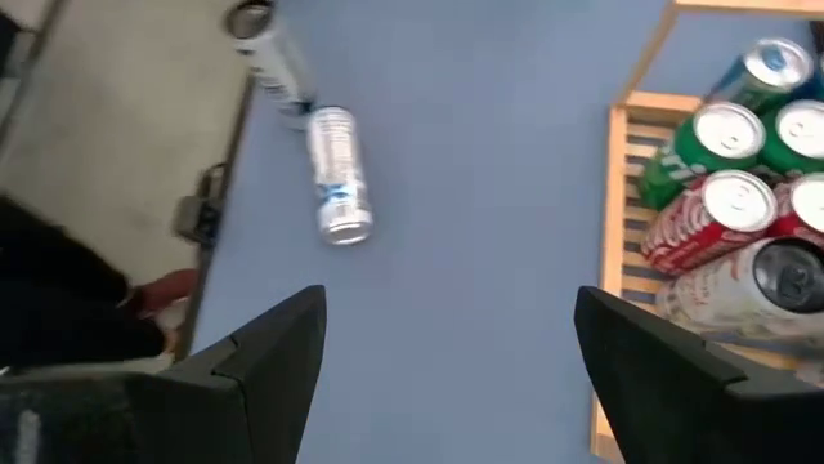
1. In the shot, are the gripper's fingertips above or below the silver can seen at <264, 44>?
below
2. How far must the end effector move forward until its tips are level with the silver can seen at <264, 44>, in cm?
35.6 cm
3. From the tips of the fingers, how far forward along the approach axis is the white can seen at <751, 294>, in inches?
6.4 in
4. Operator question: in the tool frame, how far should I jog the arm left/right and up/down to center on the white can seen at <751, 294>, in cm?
right by 22.5 cm, down by 8.6 cm
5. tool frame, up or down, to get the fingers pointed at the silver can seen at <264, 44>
up
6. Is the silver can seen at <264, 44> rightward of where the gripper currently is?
no
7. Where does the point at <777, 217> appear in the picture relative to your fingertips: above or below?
above
